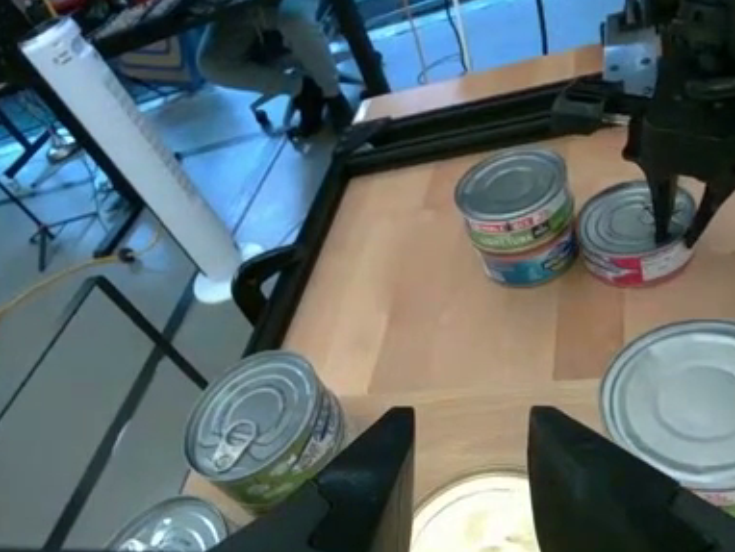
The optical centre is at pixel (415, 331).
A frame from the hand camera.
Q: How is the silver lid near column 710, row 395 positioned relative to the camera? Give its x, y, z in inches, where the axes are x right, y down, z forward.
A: (4.9, 1.1, 10.3)
